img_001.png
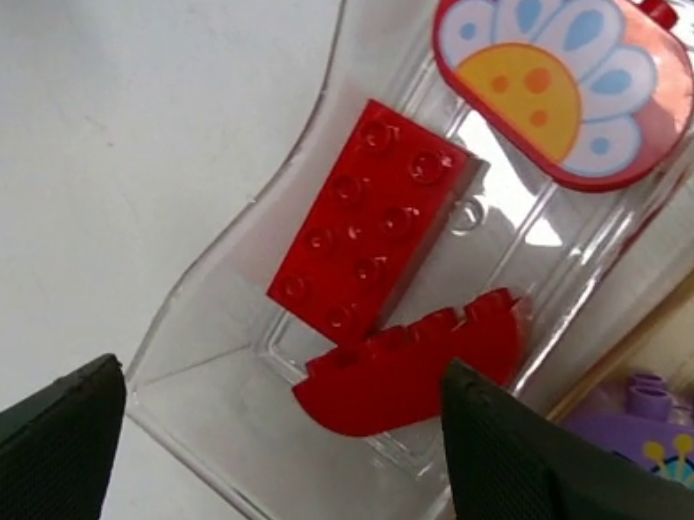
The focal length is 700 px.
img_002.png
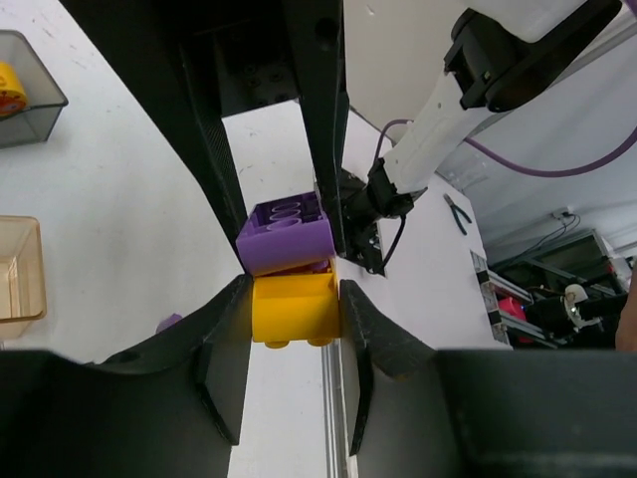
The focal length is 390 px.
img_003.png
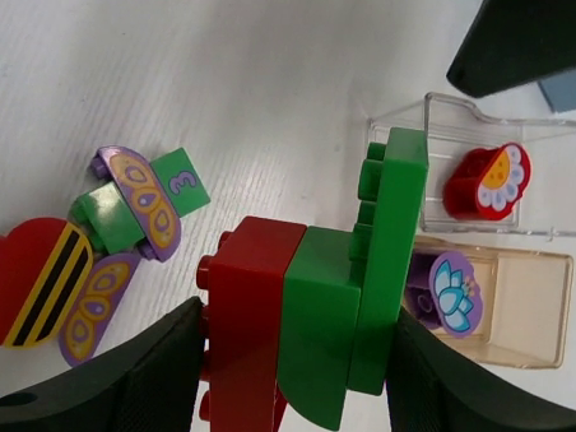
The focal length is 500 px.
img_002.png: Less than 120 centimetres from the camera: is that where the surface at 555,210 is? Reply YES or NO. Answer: NO
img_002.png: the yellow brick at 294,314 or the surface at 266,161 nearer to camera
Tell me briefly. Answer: The yellow brick at 294,314.
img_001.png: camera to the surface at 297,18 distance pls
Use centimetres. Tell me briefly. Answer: Looks like 22 centimetres.
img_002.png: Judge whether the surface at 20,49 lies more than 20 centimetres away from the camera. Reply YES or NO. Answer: YES
